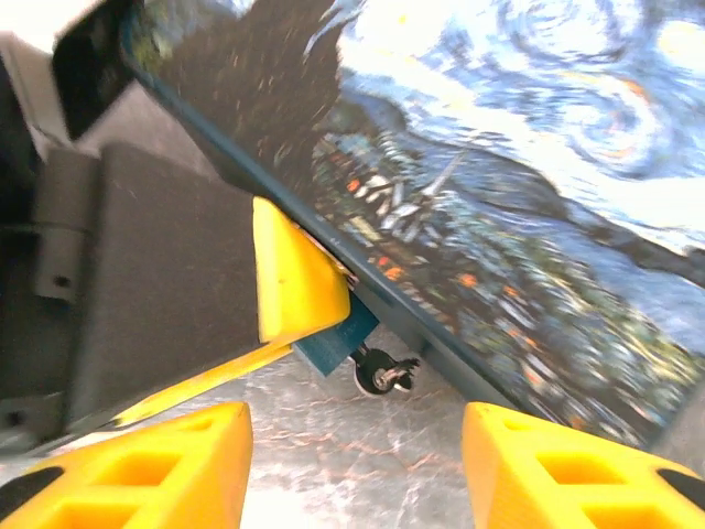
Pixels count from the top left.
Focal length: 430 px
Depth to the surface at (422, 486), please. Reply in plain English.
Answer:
The distance from the camera to the surface at (422, 486) is 16.1 cm.
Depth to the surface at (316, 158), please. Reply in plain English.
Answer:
The distance from the camera to the surface at (316, 158) is 11.0 cm.
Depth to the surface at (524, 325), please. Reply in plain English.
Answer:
The distance from the camera to the surface at (524, 325) is 9.8 cm.
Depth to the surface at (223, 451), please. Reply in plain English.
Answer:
The distance from the camera to the surface at (223, 451) is 7.6 cm.
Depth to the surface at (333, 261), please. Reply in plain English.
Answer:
The distance from the camera to the surface at (333, 261) is 12.1 cm.
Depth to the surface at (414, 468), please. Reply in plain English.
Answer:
The distance from the camera to the surface at (414, 468) is 16.3 cm.
